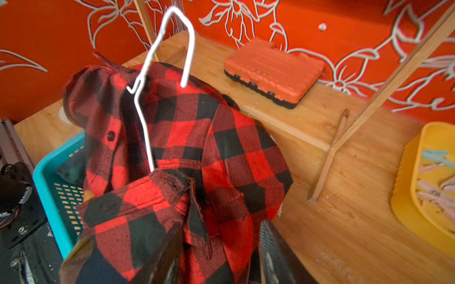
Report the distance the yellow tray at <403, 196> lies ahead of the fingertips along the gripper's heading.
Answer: roughly 15 centimeters
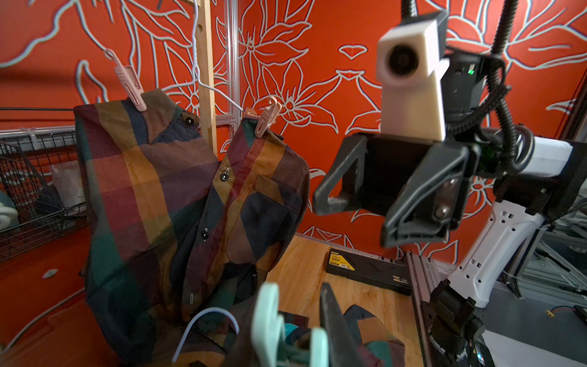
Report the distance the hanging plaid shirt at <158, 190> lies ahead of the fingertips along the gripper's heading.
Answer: roughly 20 centimeters
